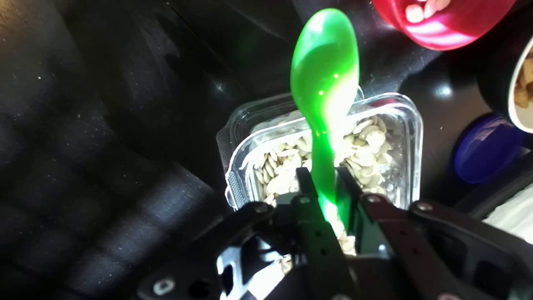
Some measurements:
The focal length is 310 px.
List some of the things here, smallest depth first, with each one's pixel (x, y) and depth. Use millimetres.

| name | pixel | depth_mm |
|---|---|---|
| white object | [376, 138] | 232 |
| red bowl | [462, 22] | 242 |
| black and white cup | [506, 49] | 243 |
| white object | [414, 13] | 248 |
| clear plastic container | [254, 127] | 252 |
| blue plastic lid | [493, 143] | 355 |

